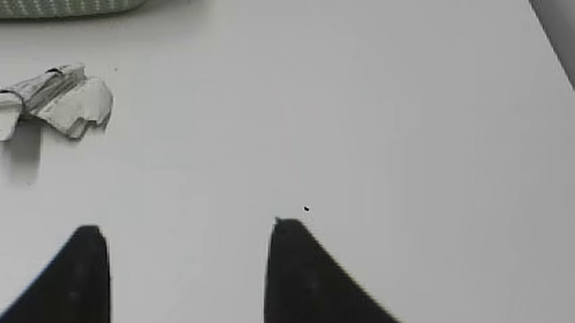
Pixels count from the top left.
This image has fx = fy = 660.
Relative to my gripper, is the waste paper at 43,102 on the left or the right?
left

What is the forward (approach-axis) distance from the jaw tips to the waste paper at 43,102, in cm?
approx. 29.6 cm

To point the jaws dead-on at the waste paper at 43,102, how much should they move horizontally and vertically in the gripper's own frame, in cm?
8.8 cm left, 8.0 cm down

